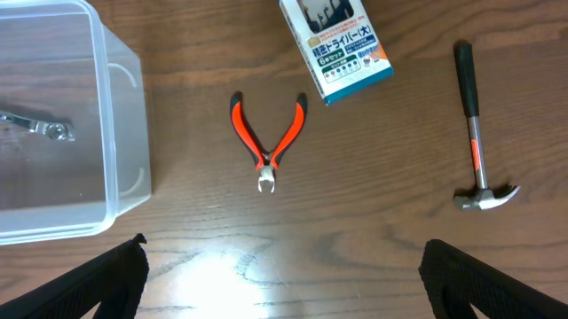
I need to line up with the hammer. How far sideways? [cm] Right: 21.7 cm.
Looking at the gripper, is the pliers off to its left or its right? Left.
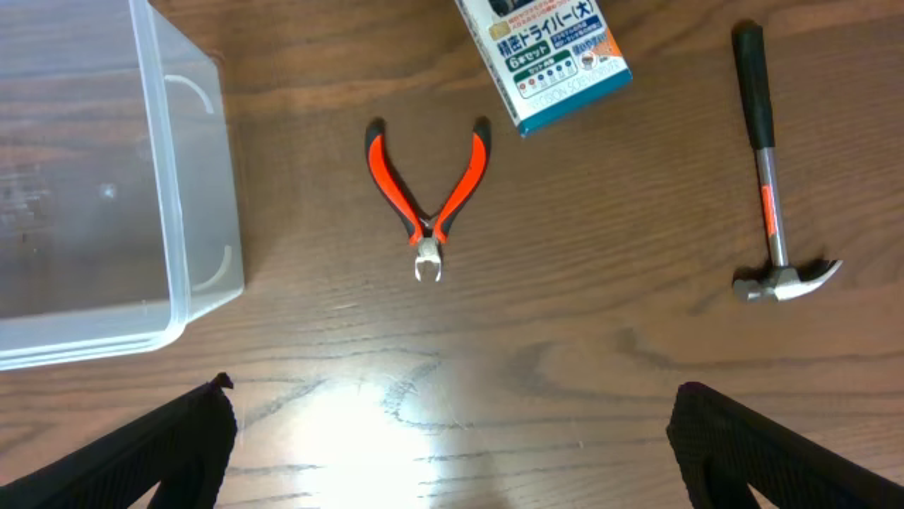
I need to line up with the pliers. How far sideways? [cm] Left: 1.4 cm.
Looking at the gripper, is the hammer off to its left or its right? Right.
